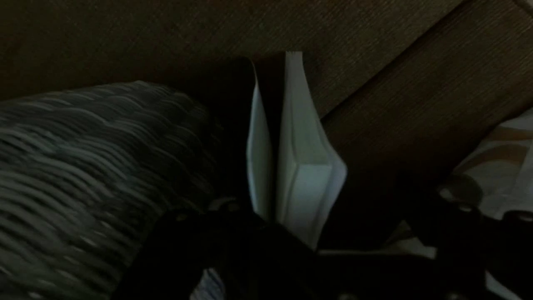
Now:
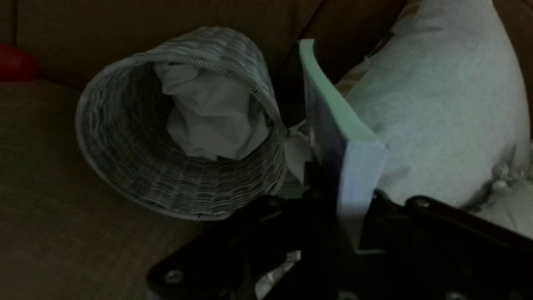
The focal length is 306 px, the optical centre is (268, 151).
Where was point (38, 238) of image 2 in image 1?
out of view
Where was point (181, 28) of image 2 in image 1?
[101, 71]
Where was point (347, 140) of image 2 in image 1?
moved
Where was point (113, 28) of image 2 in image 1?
out of view
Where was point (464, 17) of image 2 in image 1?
out of view
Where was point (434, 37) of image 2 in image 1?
out of view
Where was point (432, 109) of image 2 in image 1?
out of view
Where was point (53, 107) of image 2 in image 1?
out of view
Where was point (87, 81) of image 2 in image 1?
out of view
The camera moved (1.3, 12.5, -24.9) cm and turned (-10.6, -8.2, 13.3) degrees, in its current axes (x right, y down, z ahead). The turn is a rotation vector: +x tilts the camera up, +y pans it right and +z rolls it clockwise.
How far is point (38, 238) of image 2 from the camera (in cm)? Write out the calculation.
In image 1: out of view, so can't triangulate
Depth by eye ≈ 48.7 cm
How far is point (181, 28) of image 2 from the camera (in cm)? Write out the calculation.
In image 1: (101, 71)
Lens distortion: small
Without the rotation = (101, 71) rotated by (10.6, 8.2, -13.3) degrees = (127, 52)
Shift in x = 127 − 181 = -54 px
Pixels from centre = 127 − 268 = -141 px
Depth = (focal length × move right − pixels from centre × move ahead) / shift = (306 × 1.3 − (-141) × (-24.9)) / (-54) = (397.8 − 3510.9) / (-54) = -3113.1 / (-54) = 57.6 cm
